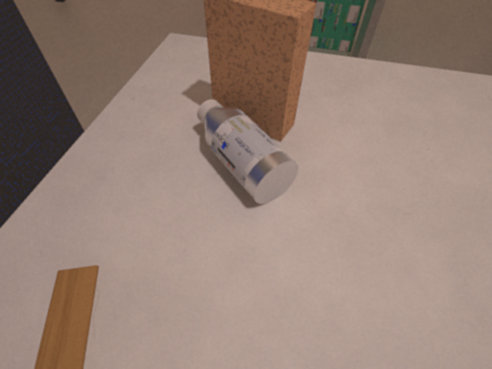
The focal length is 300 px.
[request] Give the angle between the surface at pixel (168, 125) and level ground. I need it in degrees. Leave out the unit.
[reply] 0
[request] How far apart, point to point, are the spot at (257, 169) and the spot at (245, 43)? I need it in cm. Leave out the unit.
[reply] 13
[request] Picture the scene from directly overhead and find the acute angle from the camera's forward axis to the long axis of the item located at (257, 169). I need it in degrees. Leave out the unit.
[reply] 35
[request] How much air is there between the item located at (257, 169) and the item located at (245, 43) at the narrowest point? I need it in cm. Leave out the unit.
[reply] 1
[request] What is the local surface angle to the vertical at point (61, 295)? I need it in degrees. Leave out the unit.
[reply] 90
